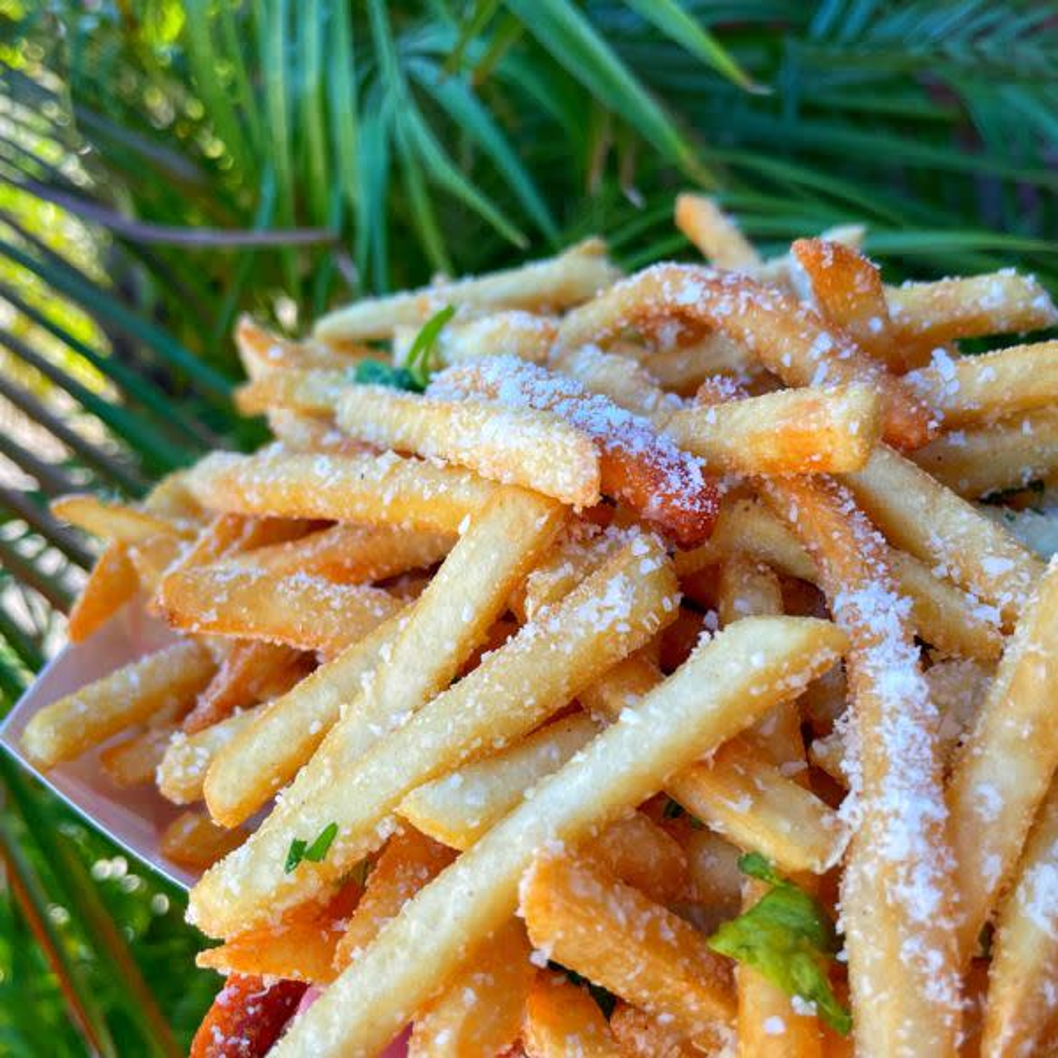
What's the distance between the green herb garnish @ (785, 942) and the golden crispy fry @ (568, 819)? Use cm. around 3 cm
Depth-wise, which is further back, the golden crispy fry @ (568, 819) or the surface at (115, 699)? the surface at (115, 699)
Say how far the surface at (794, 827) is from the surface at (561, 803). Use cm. around 3 cm
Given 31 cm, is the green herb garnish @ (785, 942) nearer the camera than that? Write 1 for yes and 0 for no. 1
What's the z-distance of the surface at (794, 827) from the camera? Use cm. around 23 cm
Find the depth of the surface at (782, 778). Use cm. around 23 cm
